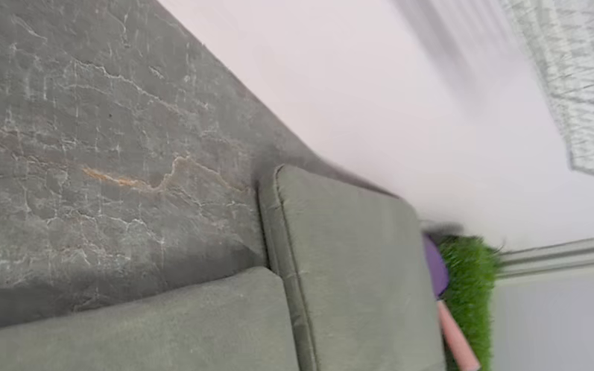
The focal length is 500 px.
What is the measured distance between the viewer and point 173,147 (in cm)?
43.0

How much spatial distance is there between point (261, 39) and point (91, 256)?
303 millimetres

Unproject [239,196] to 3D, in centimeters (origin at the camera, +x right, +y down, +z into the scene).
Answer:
(-5.9, 1.0, 49.3)

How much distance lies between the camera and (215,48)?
0.524 metres

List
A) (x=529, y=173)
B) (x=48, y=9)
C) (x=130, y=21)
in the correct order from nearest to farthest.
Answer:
(x=48, y=9) → (x=130, y=21) → (x=529, y=173)

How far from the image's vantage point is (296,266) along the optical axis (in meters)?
0.472

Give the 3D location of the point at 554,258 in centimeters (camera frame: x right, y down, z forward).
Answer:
(39.9, 11.2, 90.0)

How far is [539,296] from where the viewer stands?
0.906 m

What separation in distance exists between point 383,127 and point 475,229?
29.7cm

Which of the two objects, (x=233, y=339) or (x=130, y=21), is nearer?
(x=233, y=339)

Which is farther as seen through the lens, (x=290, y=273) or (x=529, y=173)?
(x=529, y=173)

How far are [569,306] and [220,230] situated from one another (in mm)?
657

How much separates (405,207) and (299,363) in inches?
13.21

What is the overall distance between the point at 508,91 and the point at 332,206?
0.232 m

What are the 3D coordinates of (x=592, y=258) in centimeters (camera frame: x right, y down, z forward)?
(43.8, 10.7, 87.0)

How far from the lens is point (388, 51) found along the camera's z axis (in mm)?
563

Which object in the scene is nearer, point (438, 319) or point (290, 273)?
point (290, 273)

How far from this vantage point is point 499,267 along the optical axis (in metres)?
0.931

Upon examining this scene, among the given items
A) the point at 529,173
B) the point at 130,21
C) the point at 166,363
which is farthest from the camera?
the point at 529,173

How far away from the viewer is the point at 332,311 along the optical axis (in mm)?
487

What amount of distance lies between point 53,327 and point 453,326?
0.611 metres

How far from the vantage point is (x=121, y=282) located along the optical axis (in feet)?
1.139

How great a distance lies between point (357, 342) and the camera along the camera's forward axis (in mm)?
500
